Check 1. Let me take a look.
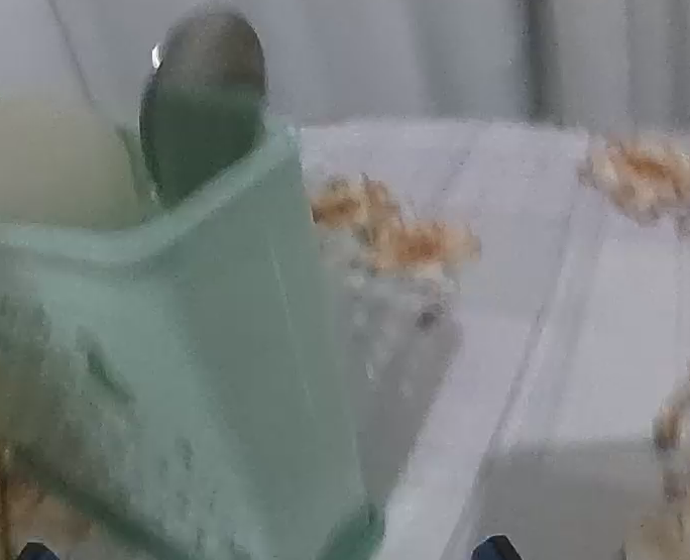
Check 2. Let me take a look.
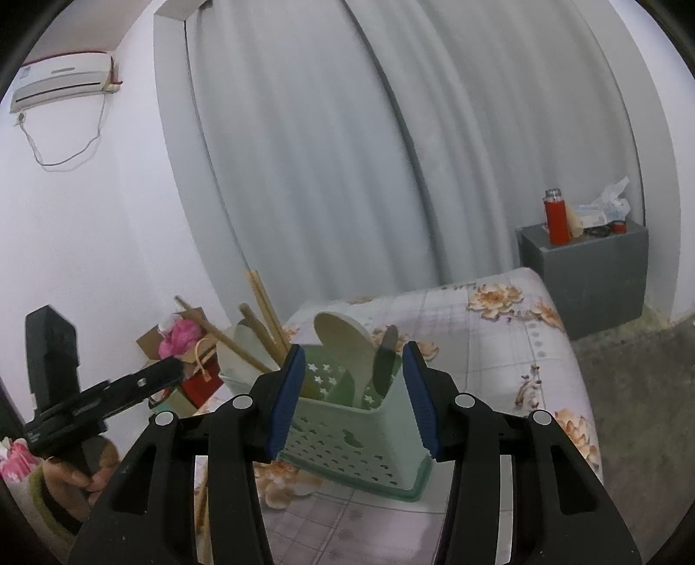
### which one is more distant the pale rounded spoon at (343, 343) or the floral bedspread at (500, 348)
floral bedspread

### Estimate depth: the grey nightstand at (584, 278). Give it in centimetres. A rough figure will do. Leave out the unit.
68

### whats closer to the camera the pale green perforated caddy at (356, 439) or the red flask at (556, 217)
pale green perforated caddy

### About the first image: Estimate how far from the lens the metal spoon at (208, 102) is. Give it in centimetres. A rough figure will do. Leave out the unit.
12

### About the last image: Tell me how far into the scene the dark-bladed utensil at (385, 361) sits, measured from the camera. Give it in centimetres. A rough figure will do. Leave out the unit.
18

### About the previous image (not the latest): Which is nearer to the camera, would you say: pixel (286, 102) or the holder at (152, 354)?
holder at (152, 354)

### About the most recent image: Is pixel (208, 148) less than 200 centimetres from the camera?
yes

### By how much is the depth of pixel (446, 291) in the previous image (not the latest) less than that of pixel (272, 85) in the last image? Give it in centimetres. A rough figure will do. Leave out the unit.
58

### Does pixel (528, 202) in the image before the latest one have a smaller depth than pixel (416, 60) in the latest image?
yes

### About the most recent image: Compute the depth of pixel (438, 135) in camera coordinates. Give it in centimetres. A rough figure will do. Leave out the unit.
76

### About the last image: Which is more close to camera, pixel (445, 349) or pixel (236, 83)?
pixel (445, 349)

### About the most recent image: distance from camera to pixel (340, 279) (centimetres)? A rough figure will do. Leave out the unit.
121

